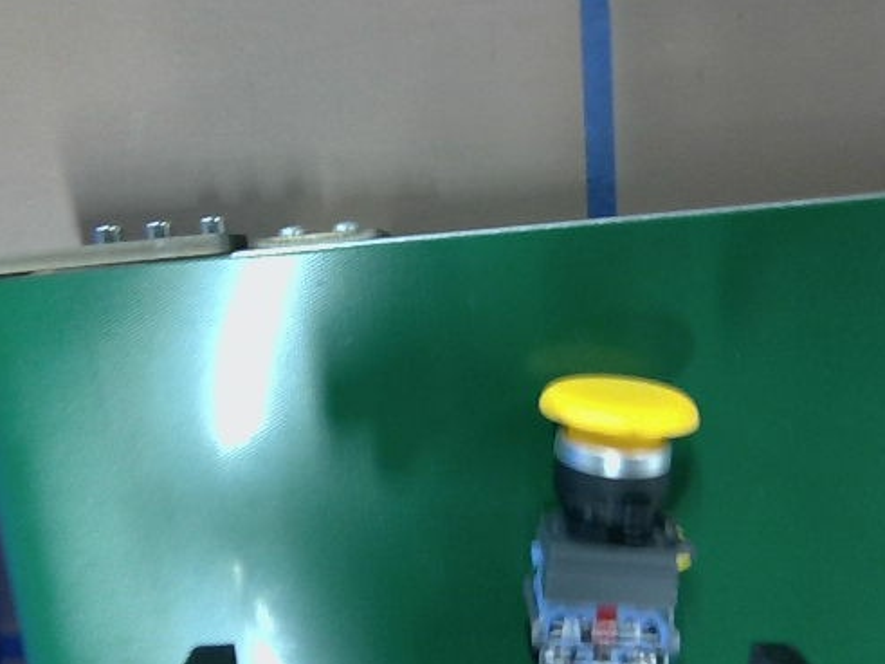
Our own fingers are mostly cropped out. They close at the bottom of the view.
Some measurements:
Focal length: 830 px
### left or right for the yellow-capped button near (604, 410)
Right.

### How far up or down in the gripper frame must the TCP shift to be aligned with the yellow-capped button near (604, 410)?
Up: 3.9 cm.

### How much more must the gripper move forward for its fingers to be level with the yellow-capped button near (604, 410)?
Around 5.9 cm.

